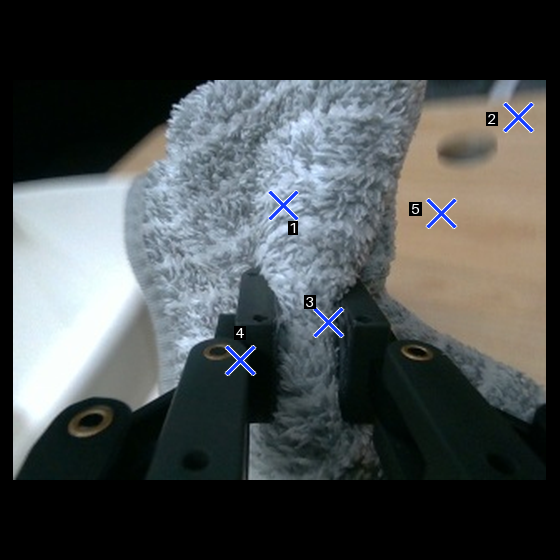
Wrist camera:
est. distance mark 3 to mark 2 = 0.38 m
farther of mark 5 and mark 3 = mark 5
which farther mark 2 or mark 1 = mark 2
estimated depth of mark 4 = 0.07 m
